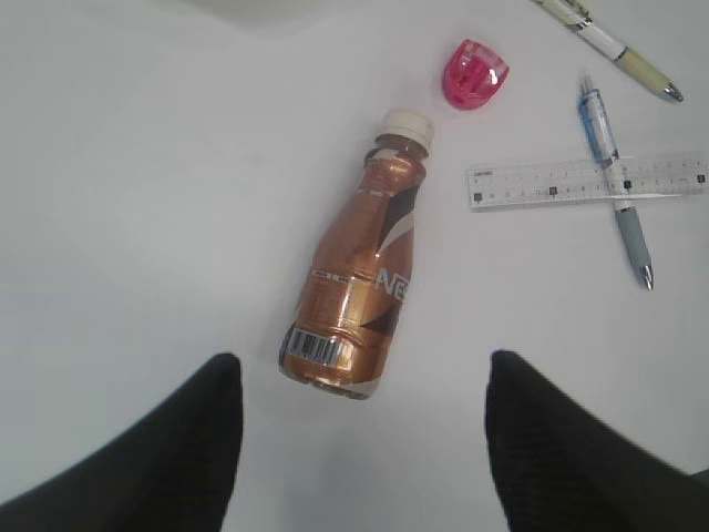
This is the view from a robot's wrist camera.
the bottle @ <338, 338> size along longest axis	16.3cm
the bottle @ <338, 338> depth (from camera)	27.8cm
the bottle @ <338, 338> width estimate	5.1cm
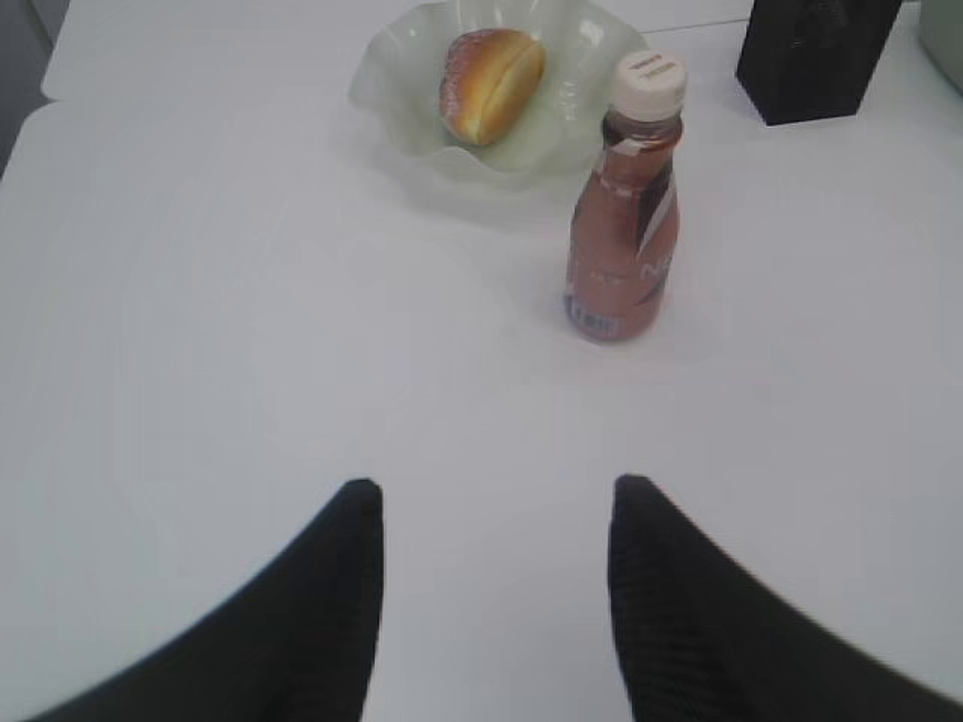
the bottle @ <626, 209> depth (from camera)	35.5cm
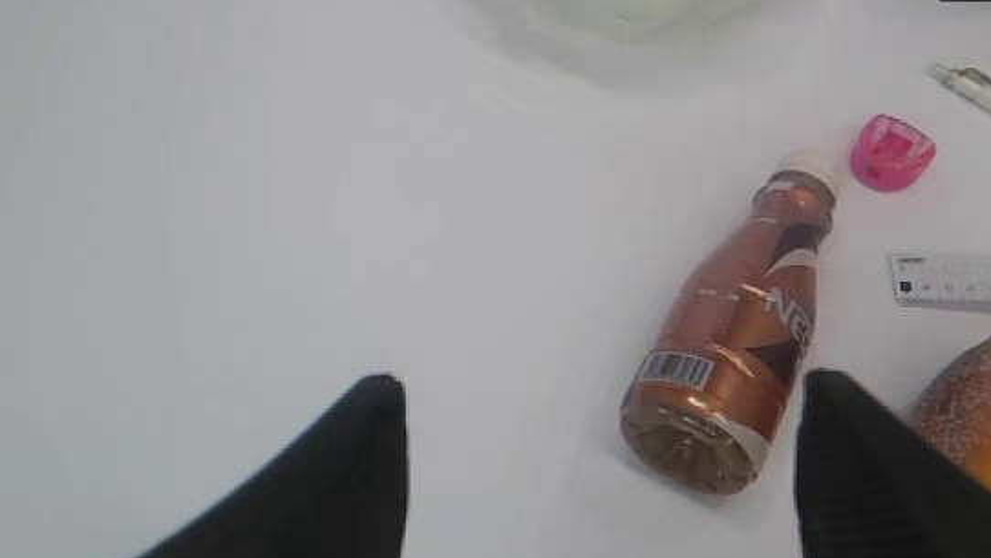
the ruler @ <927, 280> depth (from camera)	43.2cm
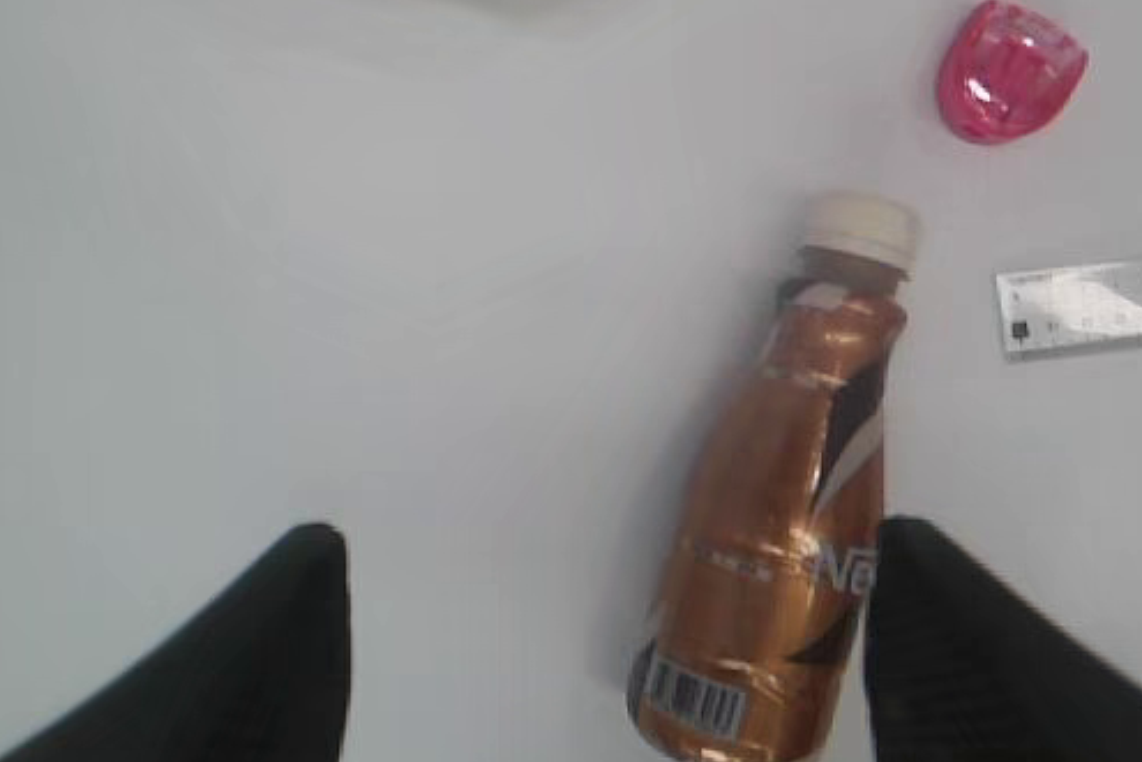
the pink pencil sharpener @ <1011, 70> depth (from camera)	34.0cm
